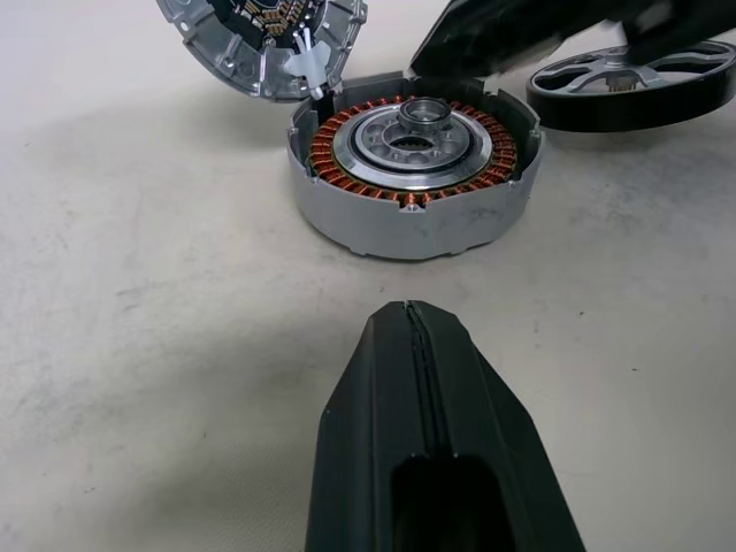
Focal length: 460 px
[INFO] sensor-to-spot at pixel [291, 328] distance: 14.1 centimetres.
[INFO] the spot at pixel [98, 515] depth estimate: 10.7 centimetres.
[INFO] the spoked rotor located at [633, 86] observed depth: 18.8 centimetres.
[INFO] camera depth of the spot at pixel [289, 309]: 14.6 centimetres.
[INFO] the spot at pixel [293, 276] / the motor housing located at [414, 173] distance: 5.5 centimetres.
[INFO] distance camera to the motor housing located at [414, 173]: 15.5 centimetres.
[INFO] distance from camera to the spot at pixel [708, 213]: 17.0 centimetres.
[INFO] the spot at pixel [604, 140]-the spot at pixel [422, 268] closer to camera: The spot at pixel [422, 268].
